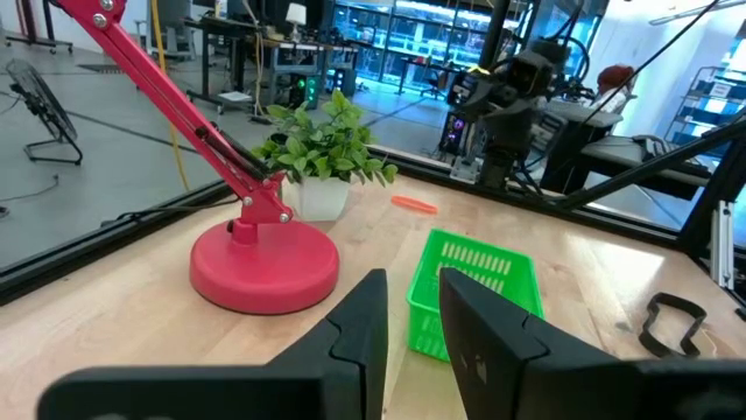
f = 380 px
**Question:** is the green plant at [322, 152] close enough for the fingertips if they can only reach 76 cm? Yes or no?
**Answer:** Yes.

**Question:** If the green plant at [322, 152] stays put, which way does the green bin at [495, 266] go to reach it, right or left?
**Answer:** Left.

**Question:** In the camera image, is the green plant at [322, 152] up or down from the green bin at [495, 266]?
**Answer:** Up.

